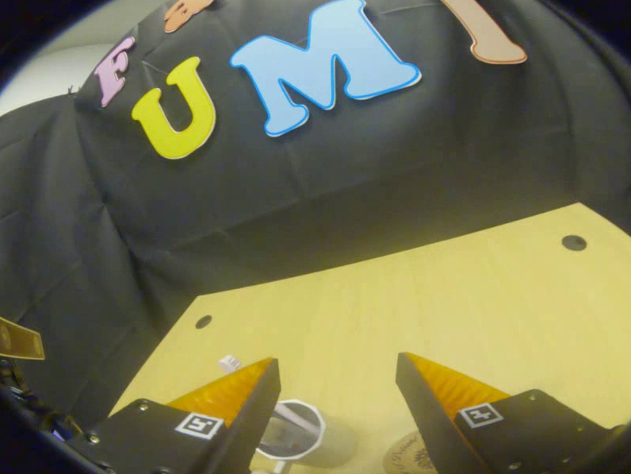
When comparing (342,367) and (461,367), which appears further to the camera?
(342,367)

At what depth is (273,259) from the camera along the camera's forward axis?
0.67m

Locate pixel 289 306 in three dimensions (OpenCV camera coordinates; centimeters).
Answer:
(-5.3, 15.6, 49.3)

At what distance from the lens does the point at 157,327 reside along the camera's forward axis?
77.9cm

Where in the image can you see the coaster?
(412,459)

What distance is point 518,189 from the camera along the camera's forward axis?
39.2cm

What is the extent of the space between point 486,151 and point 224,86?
1.907 ft

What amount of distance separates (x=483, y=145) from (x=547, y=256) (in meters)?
0.26

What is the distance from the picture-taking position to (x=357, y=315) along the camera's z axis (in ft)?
1.29

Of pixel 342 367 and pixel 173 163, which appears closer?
pixel 342 367

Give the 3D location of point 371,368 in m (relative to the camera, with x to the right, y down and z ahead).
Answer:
(0.071, 0.193, 0.286)

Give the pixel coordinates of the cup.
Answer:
(297, 427)

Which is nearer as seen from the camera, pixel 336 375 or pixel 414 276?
pixel 336 375

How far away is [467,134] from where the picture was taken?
380 mm

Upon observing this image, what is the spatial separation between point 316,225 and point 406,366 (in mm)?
472

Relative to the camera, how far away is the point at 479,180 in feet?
1.36

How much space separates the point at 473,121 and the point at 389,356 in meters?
0.47

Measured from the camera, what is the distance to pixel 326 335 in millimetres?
377

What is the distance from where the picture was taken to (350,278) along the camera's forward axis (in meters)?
0.51
